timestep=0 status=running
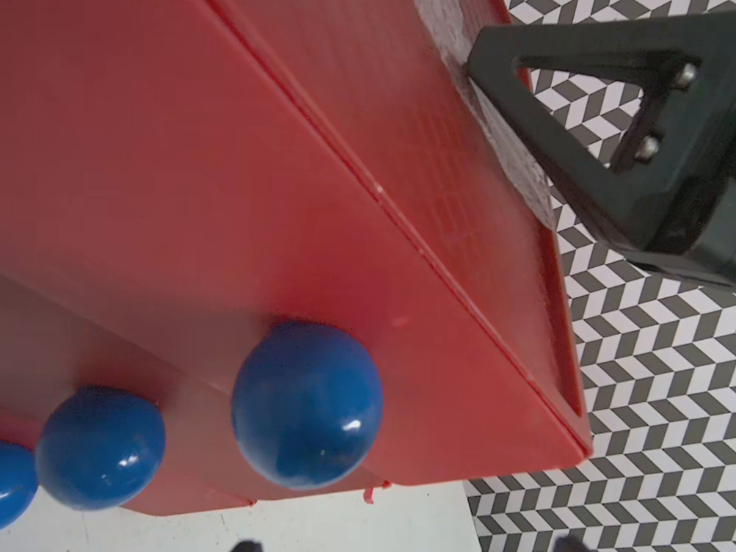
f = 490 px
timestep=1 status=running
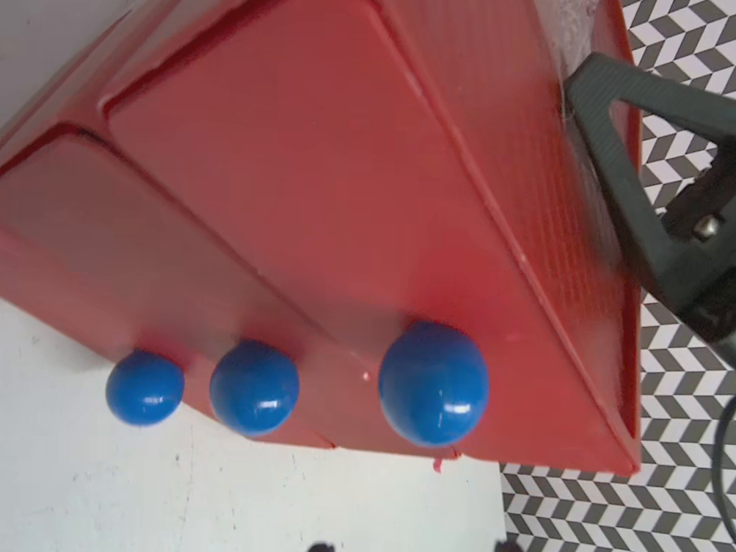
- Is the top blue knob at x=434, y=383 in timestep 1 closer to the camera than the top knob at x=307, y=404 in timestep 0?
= no
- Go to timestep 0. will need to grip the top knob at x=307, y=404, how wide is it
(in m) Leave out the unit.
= 0.029
